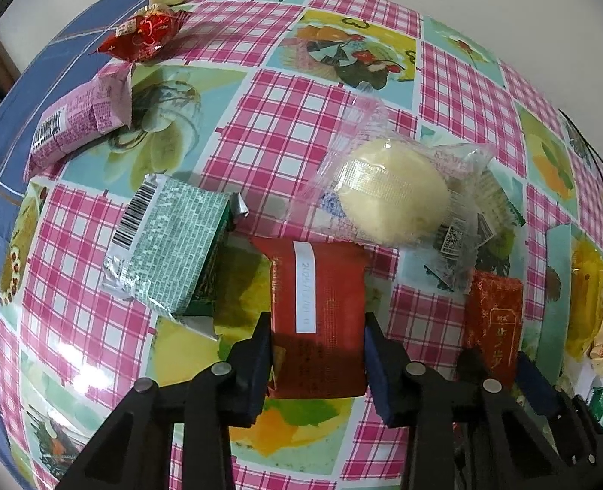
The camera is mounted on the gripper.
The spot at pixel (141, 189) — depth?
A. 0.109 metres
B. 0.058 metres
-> A
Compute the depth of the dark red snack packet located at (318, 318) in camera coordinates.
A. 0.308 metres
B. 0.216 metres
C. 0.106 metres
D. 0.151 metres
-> C
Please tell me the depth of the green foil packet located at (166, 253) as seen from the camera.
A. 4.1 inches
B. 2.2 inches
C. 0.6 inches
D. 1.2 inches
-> A
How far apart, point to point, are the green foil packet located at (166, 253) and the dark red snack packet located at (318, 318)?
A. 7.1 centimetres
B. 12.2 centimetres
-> A
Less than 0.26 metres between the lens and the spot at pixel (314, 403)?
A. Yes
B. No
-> A
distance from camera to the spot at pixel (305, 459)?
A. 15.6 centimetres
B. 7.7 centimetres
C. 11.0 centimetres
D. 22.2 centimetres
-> C
